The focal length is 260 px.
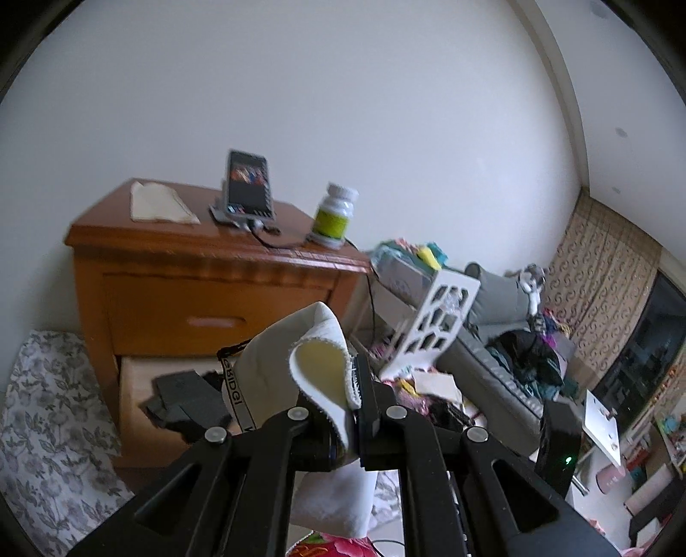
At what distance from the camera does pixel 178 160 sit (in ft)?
1.609

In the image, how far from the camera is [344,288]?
481mm

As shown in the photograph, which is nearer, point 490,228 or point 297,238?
point 297,238

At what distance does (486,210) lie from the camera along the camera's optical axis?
1.253 meters

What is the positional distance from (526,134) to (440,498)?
1887 mm

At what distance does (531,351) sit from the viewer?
3.580 feet

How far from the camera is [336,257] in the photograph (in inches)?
16.14

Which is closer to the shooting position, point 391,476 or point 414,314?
point 391,476

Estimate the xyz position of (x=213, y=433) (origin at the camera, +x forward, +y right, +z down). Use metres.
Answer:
(0.066, -0.040, 0.043)

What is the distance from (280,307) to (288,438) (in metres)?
0.379

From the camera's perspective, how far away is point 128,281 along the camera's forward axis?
0.883ft

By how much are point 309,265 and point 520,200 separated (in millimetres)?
1762

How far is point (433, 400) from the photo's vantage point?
885mm

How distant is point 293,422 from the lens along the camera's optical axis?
0.249 ft

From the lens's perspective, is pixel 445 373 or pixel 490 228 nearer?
pixel 445 373

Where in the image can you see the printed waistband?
(233, 390)

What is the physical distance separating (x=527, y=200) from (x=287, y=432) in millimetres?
2101

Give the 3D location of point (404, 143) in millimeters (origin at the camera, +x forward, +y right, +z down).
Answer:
(794, 216, -525)
